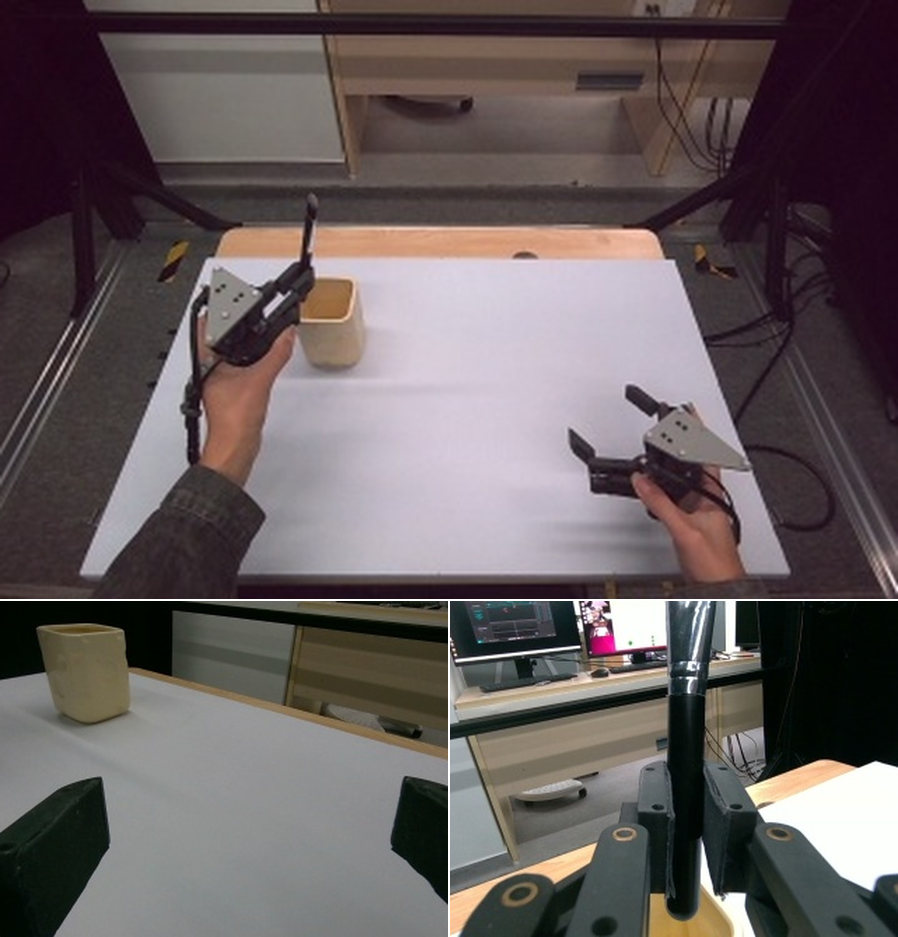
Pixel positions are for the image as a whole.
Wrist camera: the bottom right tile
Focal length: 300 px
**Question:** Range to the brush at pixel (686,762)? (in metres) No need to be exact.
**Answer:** 0.09 metres.

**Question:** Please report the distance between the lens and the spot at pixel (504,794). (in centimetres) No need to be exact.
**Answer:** 129 centimetres from the camera.

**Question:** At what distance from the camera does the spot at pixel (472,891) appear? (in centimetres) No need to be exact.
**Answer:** 37 centimetres.

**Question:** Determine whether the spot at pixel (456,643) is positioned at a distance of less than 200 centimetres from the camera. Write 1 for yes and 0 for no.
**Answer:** 1

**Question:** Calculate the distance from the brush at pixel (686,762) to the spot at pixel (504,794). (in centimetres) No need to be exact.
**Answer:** Looks like 142 centimetres.

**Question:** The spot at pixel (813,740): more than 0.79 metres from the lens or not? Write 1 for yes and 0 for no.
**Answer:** 1

